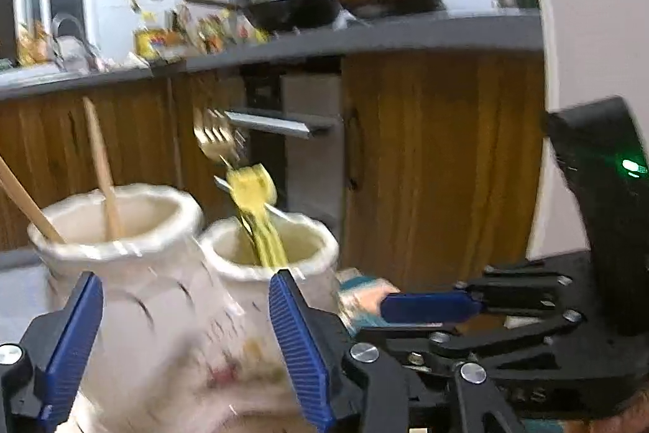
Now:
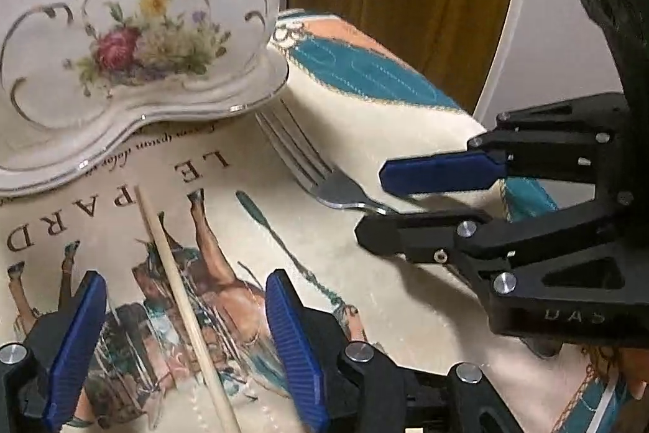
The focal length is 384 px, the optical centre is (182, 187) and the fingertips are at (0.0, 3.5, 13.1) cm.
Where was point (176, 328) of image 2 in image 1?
out of view
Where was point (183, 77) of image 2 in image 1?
[266, 384]
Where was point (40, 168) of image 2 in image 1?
out of view
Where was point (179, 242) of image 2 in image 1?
out of view
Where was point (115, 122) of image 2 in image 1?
[214, 414]
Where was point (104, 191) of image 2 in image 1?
out of view
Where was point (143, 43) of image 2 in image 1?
[242, 373]
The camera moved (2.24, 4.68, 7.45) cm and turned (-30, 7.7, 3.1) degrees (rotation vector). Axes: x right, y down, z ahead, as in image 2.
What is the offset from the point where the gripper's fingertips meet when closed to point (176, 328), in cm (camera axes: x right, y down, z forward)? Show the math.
Match in image 1: out of view, so can't triangulate
Depth ≈ 12.6 cm
Right of the camera ≈ -0.2 cm
Down from the camera ≈ 4.9 cm
Offset = (right, down, depth) - fingertips = (-0.2, 4.9, 12.6) - (0.0, 3.5, 13.1) = (-0.2, 1.4, -0.5) cm
Between the fingers? maybe
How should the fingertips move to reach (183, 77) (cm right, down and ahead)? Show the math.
Match in image 1: (266, 384)
Lens distortion: too large to triangulate
Depth ≈ 16.5 cm
Right of the camera ≈ 0.0 cm
Down from the camera ≈ -4.9 cm
Offset = (right, down, depth) - fingertips = (0.0, -4.9, 16.5) - (0.0, 3.5, 13.1) = (0.0, -8.4, 3.4) cm
Between the fingers? no
